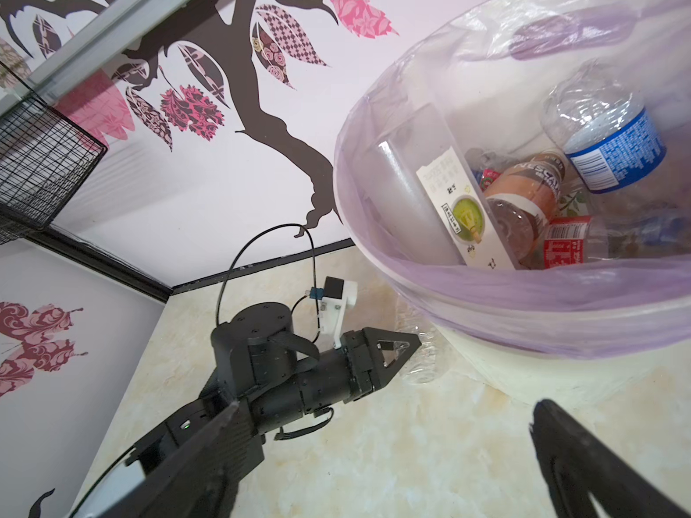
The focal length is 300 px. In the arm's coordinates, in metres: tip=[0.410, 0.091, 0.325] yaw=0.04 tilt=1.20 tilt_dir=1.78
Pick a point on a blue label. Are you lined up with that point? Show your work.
Blue label: pixel (621, 159)
Going straight down, the gripper lands at: (504, 481)
Gap right in the image ≈ 0.157 m
Gap up in the image ≈ 0.173 m
Image right, in the arm's axes = (cos(yaw), sin(yaw)) = (cos(0.04), sin(0.04)) = (0.999, 0.040)
Image up, in the arm's axes = (-sin(yaw), cos(yaw)) = (-0.040, 0.999)
Move = gap right × image right + gap up × image up = 0.157 × (0.999, 0.040) + 0.173 × (-0.040, 0.999) = (0.150, 0.179) m
New position = tip + move = (0.410, 0.091) + (0.150, 0.179) = (0.560, 0.270) m
Distance to move = √(0.150² + 0.179²) = 0.234 m
Lined up (within 0.02 m)? 0.234 ≥ 0.02, so no
